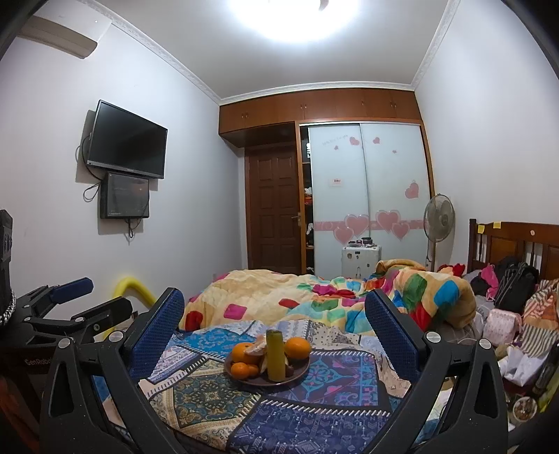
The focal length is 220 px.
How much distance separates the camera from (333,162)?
7.382 ft

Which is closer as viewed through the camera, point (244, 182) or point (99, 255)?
point (99, 255)

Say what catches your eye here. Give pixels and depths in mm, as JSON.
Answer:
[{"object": "oranges", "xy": [296, 348], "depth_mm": 427}, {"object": "bottle", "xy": [275, 354], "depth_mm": 382}]

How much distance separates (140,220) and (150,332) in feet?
5.29

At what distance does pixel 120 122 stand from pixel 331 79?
227.5 centimetres

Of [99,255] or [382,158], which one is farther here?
[382,158]

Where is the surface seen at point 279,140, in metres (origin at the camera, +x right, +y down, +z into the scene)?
(0.090, -1.296, 2.899)

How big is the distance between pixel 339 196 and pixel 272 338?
2.08 metres

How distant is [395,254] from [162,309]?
2.41m

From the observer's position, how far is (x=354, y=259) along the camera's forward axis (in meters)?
1.87

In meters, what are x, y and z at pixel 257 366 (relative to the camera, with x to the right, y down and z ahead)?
(-0.033, 0.287, 0.395)

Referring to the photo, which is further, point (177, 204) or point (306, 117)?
point (306, 117)

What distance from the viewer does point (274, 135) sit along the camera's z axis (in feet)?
8.96

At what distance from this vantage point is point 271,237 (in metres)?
3.09

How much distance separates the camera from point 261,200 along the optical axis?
10.246ft

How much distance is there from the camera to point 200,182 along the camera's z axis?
7.236ft

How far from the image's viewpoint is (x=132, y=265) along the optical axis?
4.248ft

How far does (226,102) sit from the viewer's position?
2.49 m
